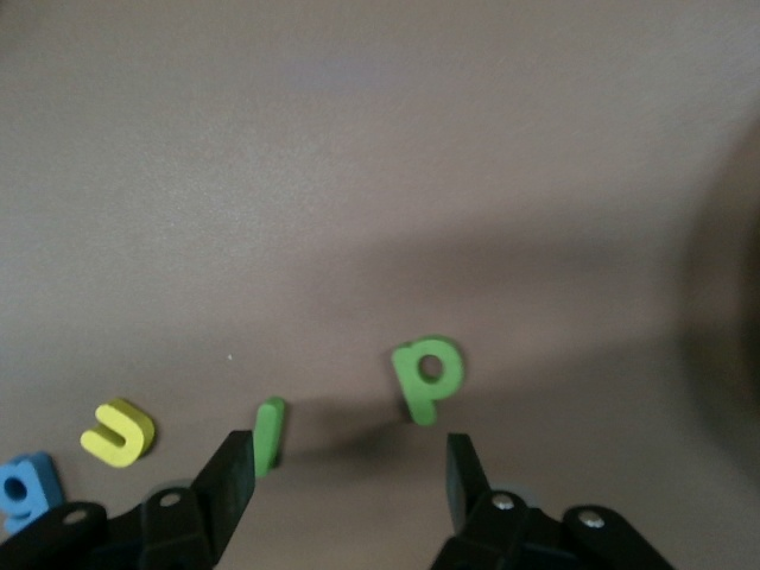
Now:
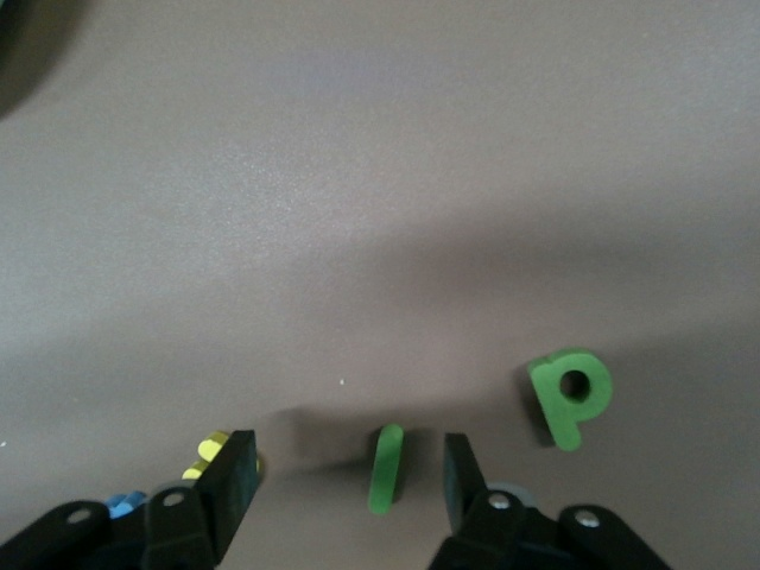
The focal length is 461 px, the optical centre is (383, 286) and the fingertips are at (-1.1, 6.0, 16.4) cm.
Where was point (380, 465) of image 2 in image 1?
[258, 433]
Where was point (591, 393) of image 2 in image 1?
[445, 375]
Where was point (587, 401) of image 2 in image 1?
[440, 382]
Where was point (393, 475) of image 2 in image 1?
[273, 443]
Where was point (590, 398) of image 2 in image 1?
[444, 379]
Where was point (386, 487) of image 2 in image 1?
[266, 453]
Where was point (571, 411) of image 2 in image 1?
[427, 390]
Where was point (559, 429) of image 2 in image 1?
[417, 406]
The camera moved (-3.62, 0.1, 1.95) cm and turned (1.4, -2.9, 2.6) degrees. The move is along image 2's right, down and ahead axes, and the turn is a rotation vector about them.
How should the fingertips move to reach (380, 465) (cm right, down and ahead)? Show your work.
Match in image 1: (258, 433)
Lens distortion: small
Without the rotation = (258, 433) rotated by (-1.4, 2.9, -2.6) degrees = (289, 449)
Parallax in x = 289 - 380 = -91 px
Pixels from centre = 289 - 383 = -94 px
Depth = (focal length · move right - pixels from centre · move ahead) / parallax = (461 · (-3.62) - (-94) · 1.95) / (-91) = (-1668.82 - (-183.3)) / (-91) = -1485.52 / (-91) = 16.3 cm
Right of the camera = (x - centre x) · depth / focal length = (380 - 383) · 16.3 / 461 = -0.1 cm
Down from the camera = (y - centre y) · depth / focal length = (465 - 286) · 16.3 / 461 = 6.3 cm
From the fingertips = (right, down, depth) - fingertips = (-0.1, 6.3, 16.3) - (-1.1, 6.0, 16.4) = (1.0, 0.3, -0.1) cm
Between the fingers? yes
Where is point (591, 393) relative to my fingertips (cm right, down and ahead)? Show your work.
Match in image 1: (445, 375)
Lens distortion: small
Without the rotation = (445, 375) rotated by (-1.4, 2.9, -2.6) degrees = (474, 384)
Parallax in x = 474 - 591 = -117 px
Pixels from centre = 474 - 383 = 91 px
Depth = (focal length · move right - pixels from centre · move ahead) / parallax = (461 · (-3.62) - 91 · 1.95) / (-117) = (-1668.82 - 177.45) / (-117) = -1846.27 / (-117) = 15.8 cm
Right of the camera = (x - centre x) · depth / focal length = (591 - 383) · 15.8 / 461 = 7.1 cm
Down from the camera = (y - centre y) · depth / focal length = (393 - 286) · 15.8 / 461 = 3.7 cm
From the fingertips = (right, down, depth) - fingertips = (7.1, 3.7, 15.8) - (-1.1, 6.0, 16.4) = (8.2, -2.3, -0.6) cm
Between the fingers? no
